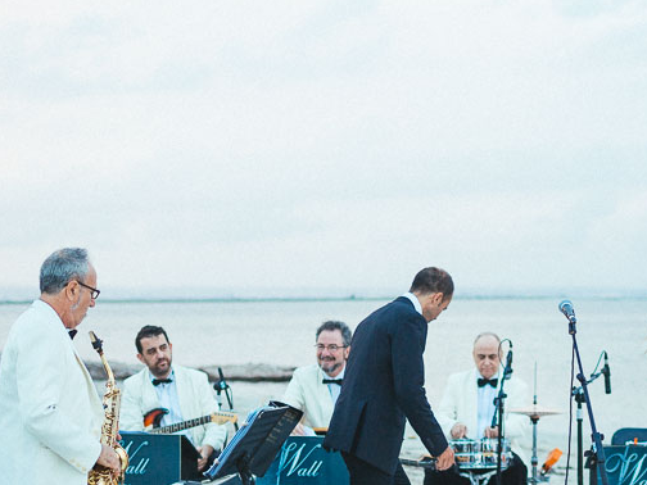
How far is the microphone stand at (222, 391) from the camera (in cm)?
710.2
